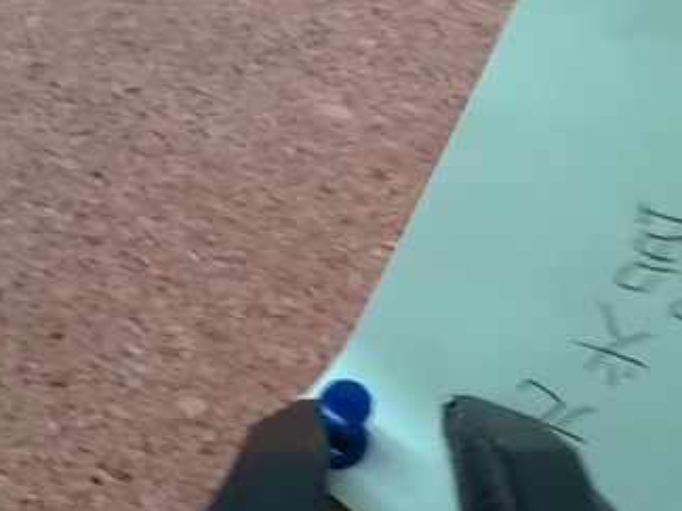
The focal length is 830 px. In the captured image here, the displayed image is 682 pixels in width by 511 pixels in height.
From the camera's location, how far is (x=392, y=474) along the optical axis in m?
0.104

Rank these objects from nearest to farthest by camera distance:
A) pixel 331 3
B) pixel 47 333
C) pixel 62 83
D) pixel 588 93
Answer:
pixel 588 93 < pixel 47 333 < pixel 62 83 < pixel 331 3

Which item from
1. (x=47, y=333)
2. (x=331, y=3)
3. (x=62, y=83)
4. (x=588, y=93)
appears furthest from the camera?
(x=331, y=3)

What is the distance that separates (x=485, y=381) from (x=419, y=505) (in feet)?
0.058

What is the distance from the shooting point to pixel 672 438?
9.1cm

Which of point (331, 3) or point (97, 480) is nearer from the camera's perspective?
point (97, 480)

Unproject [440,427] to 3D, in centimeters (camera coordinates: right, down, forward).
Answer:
(1.3, 2.2, 10.5)

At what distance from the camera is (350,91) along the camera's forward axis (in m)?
0.152

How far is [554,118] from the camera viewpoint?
9.3 centimetres

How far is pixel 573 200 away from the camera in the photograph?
93mm

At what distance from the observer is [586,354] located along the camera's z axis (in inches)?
3.73

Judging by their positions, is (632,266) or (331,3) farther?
(331,3)

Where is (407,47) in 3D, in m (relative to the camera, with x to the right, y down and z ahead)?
(0.012, -0.039, 0.162)

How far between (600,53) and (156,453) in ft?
0.229

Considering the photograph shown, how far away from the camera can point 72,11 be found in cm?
16.2

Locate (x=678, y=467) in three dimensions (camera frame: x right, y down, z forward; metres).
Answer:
(0.038, 0.024, 0.091)

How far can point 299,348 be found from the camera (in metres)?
0.116

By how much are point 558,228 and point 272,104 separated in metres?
0.069

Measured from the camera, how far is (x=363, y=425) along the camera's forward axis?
98 mm

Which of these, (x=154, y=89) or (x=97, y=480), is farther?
(x=154, y=89)
